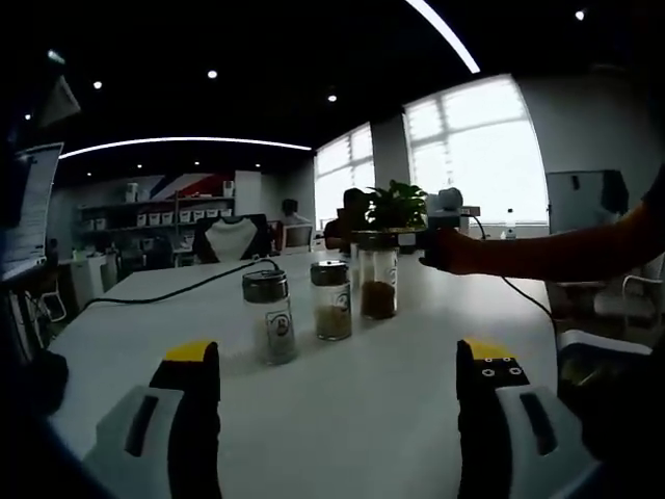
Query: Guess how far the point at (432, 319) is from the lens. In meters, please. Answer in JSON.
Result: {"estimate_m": 0.272}
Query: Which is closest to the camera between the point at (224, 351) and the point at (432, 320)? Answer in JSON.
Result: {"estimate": "point at (224, 351)"}
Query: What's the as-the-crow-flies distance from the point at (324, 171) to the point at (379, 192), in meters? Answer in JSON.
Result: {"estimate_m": 3.385}
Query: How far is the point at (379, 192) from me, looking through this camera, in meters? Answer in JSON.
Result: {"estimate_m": 1.047}
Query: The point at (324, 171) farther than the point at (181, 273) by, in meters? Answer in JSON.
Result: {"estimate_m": 3.470}
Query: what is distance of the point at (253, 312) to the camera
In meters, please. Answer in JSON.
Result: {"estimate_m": 0.179}
